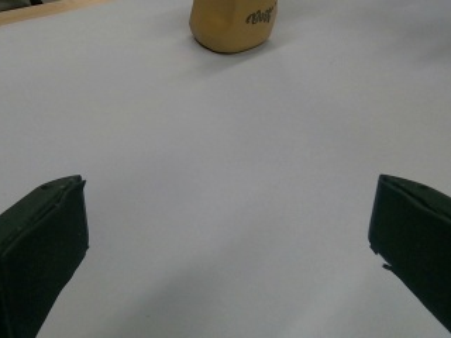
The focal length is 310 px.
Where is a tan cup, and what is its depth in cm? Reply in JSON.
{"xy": [231, 24], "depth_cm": 27.1}
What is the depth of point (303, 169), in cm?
19.5
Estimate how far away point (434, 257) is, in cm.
7.0
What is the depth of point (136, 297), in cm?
13.6
